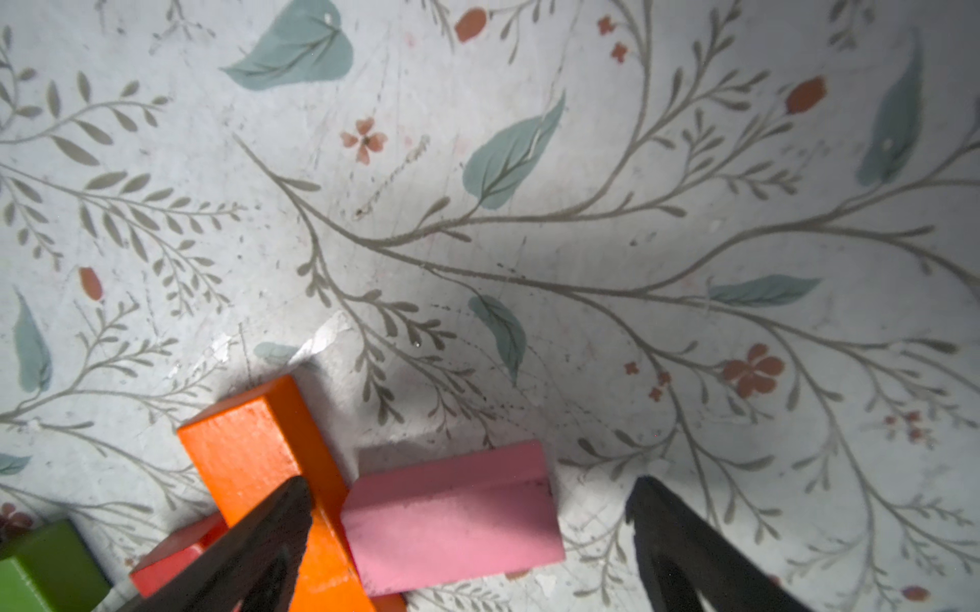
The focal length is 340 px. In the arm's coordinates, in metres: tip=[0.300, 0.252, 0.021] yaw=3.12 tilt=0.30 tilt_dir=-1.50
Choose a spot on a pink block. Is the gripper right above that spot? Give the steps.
Pink block: at (450, 524)
Where the gripper would land: (478, 496)
Error right in the image ≈ -0.008 m
Error up in the image ≈ -0.008 m
Image right, in the arm's axes = (cos(yaw), sin(yaw)) = (cos(3.12), sin(3.12)) = (-1.000, 0.022)
Image up, in the arm's axes = (-sin(yaw), cos(yaw)) = (-0.022, -1.000)
Move = error right × image right + error up × image up = -0.008 × (-1.000, 0.022) + (-0.008) × (-0.022, -1.000) = (0.008, 0.008) m
Target = tip + move = (0.300, 0.252) + (0.008, 0.008) = (0.308, 0.260) m
Length of the move = √(0.008² + 0.008²) = 0.011 m
Lined up (within 0.02 m)? 0.011 < 0.02, so yes
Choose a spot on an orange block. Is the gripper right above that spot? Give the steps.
Orange block: at (260, 440)
Where the gripper would land: (478, 496)
Error right in the image ≈ -0.060 m
Error up in the image ≈ 0.014 m
Image right, in the arm's axes = (cos(yaw), sin(yaw)) = (cos(3.12), sin(3.12)) = (-1.000, 0.022)
Image up, in the arm's axes = (-sin(yaw), cos(yaw)) = (-0.022, -1.000)
Move = error right × image right + error up × image up = -0.060 × (-1.000, 0.022) + 0.014 × (-0.022, -1.000) = (0.060, -0.015) m
Target = tip + move = (0.300, 0.252) + (0.060, -0.015) = (0.360, 0.237) m
Length of the move = √(0.060² + (-0.015)²) = 0.062 m
Lined up (within 0.02 m)? 0.062 ≥ 0.02, so no
